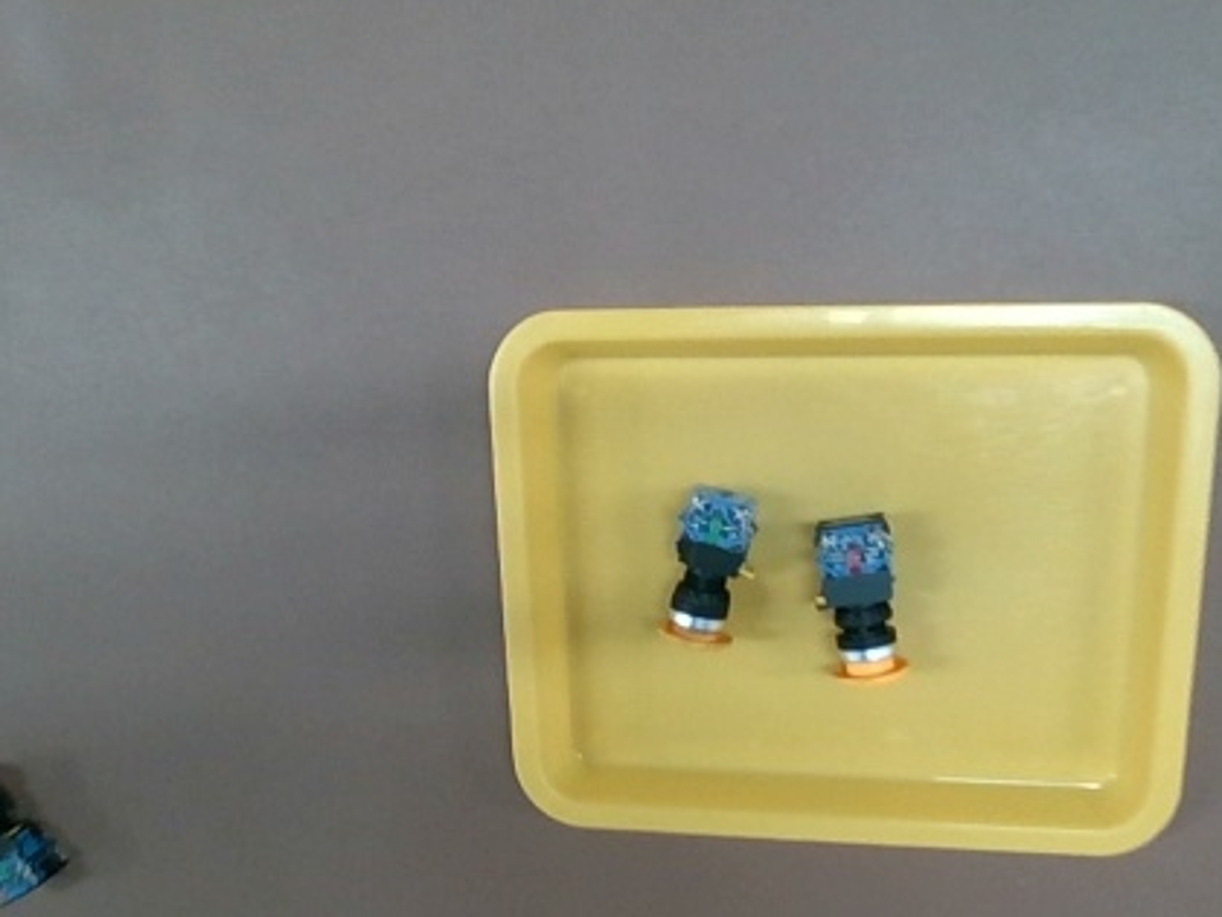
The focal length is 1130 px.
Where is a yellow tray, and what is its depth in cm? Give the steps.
Pixel: (1031, 443)
Endpoints: (504, 577), (1200, 577)
Size in the image = 1200 − 504 = 696 px
Real size ≈ 33.3 cm
Distance from the camera = focal length × real size ÷ size in the image = 1130 × 33.3 ÷ 696 = 54.1 cm
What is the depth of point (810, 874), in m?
0.610
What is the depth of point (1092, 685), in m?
0.559
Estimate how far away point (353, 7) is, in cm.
53.6
